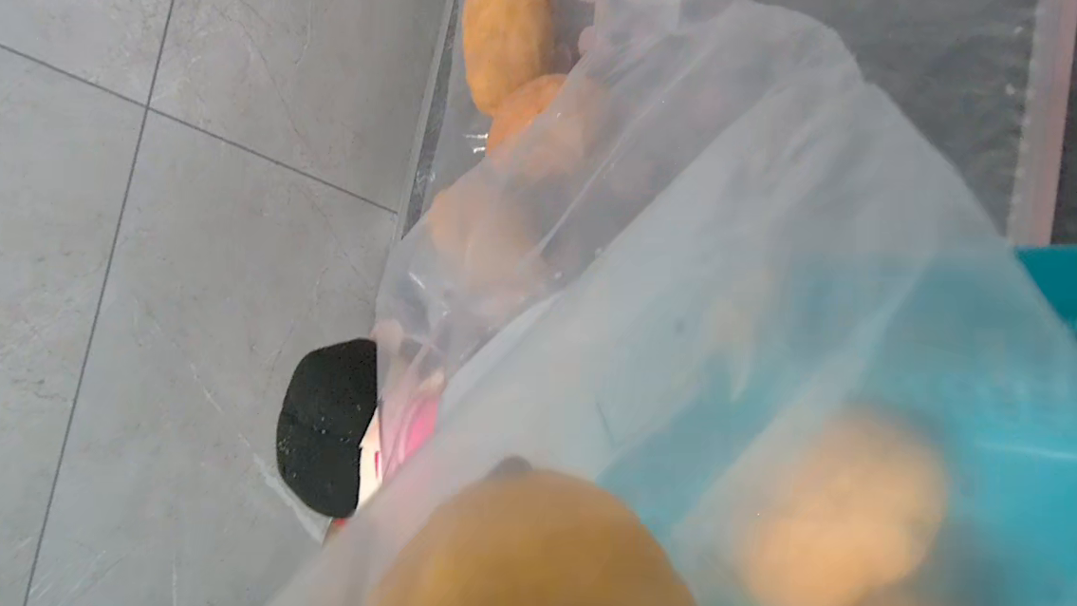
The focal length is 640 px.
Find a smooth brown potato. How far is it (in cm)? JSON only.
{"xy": [507, 23], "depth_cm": 39.7}
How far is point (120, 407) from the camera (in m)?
0.46
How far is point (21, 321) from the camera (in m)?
0.41
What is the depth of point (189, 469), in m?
0.50
